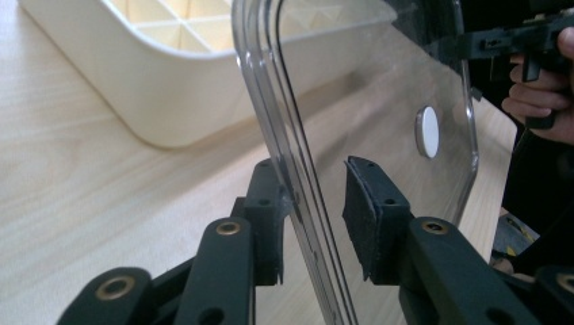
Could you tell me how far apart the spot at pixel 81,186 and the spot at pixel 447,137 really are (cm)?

28.6

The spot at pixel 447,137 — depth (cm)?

27.2

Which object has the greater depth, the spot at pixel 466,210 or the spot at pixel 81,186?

spot at pixel 466,210

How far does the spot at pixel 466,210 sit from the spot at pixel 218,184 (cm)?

24.4

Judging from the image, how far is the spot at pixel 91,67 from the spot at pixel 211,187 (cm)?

10.3

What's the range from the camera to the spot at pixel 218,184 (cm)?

19.0

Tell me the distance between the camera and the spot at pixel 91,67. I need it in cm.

17.7

